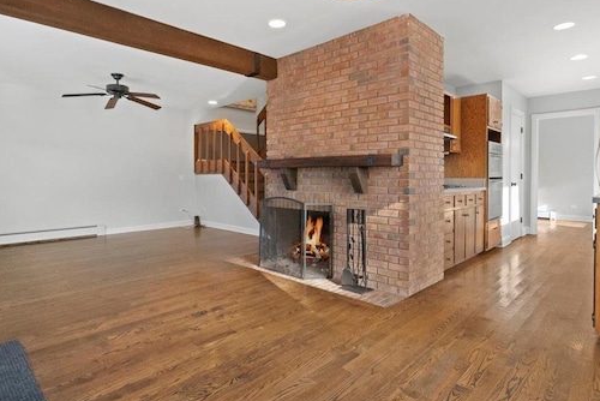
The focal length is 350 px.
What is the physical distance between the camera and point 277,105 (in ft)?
14.4

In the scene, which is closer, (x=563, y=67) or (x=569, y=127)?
(x=563, y=67)

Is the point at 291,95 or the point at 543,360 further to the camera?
the point at 291,95

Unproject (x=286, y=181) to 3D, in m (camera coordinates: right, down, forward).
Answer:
(-0.17, -0.23, 4.24)

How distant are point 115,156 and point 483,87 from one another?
684cm

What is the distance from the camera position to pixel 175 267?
4344 mm

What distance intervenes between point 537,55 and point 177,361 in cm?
510

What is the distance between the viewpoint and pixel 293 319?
2.78 m

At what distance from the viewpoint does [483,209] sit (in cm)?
507

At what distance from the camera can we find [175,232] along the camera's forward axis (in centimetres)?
709

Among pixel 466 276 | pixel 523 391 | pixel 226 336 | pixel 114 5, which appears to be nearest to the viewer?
pixel 523 391

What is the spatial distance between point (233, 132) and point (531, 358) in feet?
19.3

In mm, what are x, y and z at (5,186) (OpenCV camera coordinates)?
(-4876, -231, 5577)

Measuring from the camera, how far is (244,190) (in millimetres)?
6729

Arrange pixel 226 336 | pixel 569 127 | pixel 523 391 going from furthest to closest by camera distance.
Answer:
pixel 569 127 > pixel 226 336 > pixel 523 391

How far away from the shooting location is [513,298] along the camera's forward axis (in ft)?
10.8

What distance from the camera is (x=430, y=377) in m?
2.02

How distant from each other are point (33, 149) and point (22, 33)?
3119 mm

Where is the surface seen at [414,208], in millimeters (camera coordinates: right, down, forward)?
(1055, 66, 3312)

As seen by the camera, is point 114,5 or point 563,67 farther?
point 563,67

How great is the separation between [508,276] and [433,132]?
1.80m

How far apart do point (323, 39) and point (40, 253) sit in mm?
4994

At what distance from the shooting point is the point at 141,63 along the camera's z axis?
14.6ft
